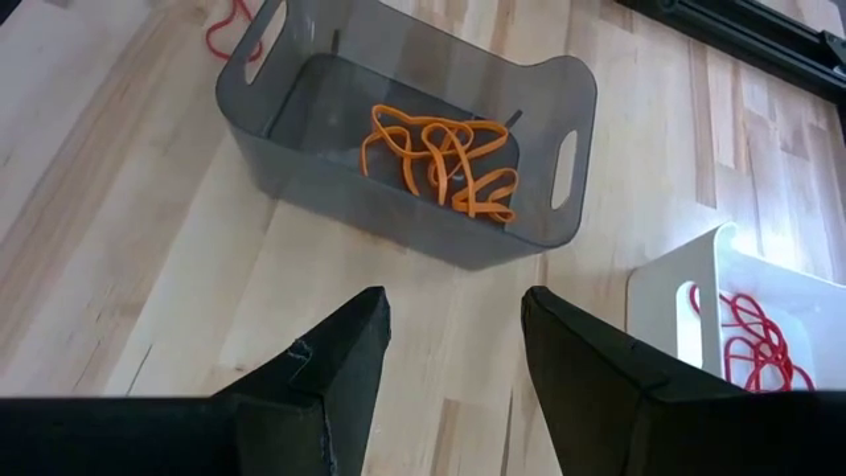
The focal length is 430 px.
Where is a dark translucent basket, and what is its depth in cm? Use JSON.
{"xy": [357, 57], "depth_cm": 31.5}
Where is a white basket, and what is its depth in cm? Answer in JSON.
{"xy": [803, 302], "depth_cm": 33.8}
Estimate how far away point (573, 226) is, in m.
0.227
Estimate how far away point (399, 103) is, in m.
0.318
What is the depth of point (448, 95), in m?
0.328
